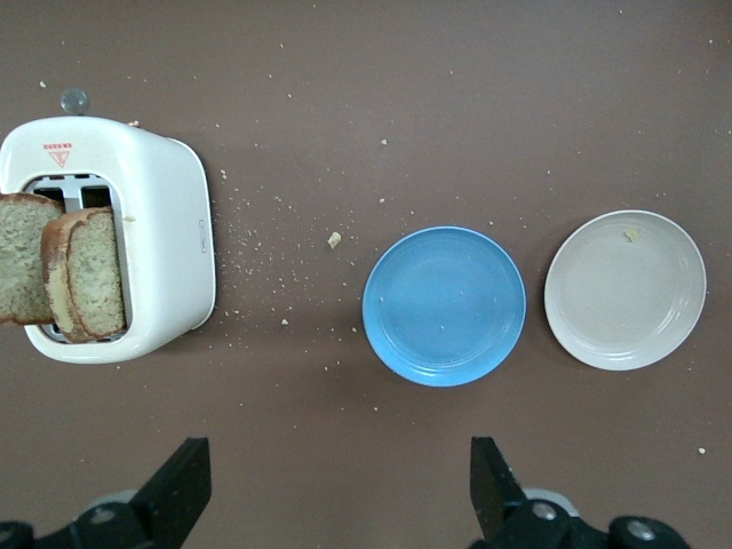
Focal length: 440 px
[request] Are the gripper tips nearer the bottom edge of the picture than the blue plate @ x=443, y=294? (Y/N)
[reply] Y.
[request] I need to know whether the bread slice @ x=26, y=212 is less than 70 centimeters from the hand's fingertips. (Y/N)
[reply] Y.
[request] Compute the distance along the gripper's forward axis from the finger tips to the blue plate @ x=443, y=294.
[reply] 39.0 centimeters.
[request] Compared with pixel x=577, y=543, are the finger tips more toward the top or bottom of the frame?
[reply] Top.
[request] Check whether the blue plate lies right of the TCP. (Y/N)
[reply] Y.
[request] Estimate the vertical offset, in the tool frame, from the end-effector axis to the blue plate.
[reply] Up: 0.9 centimeters.
